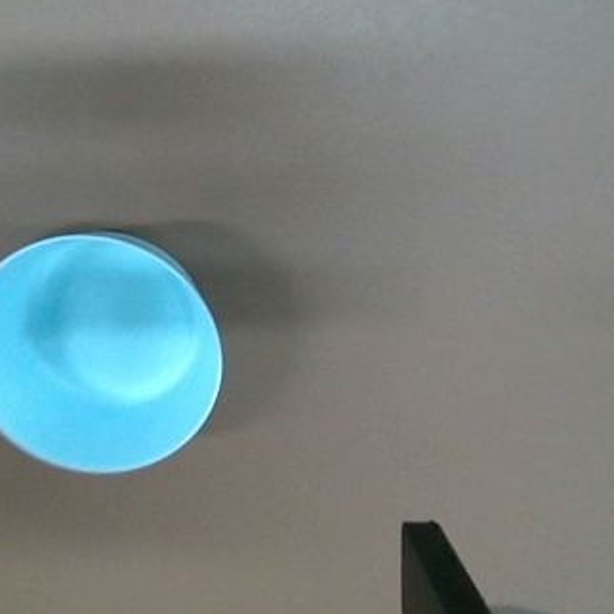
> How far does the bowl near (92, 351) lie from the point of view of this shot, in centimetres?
Approximately 38 cm
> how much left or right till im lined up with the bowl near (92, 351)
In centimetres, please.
Left: 6 cm
